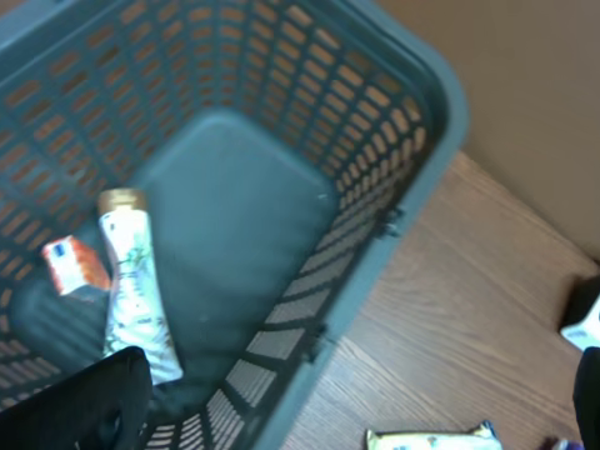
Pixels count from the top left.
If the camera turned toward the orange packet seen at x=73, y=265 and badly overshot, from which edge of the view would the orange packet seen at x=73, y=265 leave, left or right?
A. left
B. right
B
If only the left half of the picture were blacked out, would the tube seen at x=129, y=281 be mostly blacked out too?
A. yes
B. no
A
